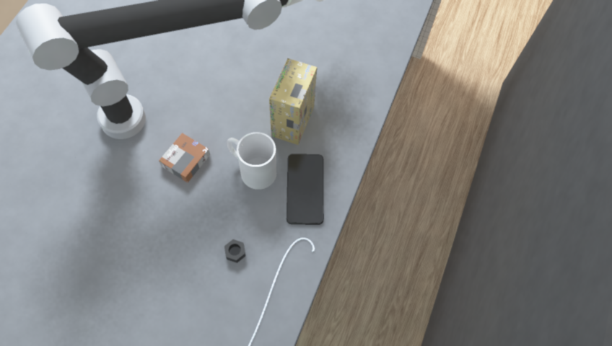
[request] If you stretched a string from the nut at (232, 245) straight to the spot at (207, 241), how long would it be (inches)?
[reply] 2.2
[request] From the camera's viewpoint, is the spot at (207, 241) closer in than the spot at (73, 4)? (Y/N)
[reply] Y
[request] From where the camera is, is the box at (292, 101) the more distant one compared to the spot at (62, 78)? (Y/N)
[reply] N
[request] What depth would a depth sensor at the camera report for the nut at (232, 245) (inches)?
[reply] 45.1
